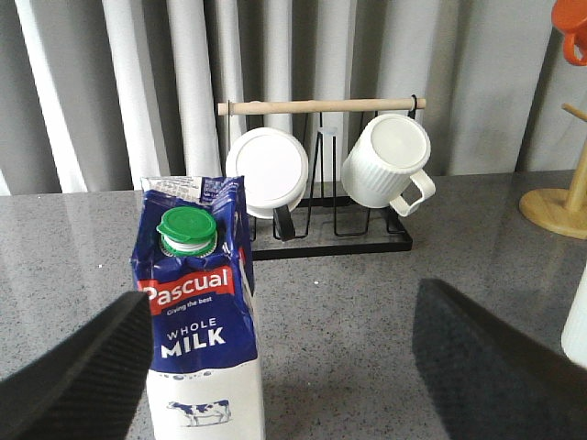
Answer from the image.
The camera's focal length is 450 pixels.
the green cap_width = 3.0 cm
the green cap camera range = 24.7 cm
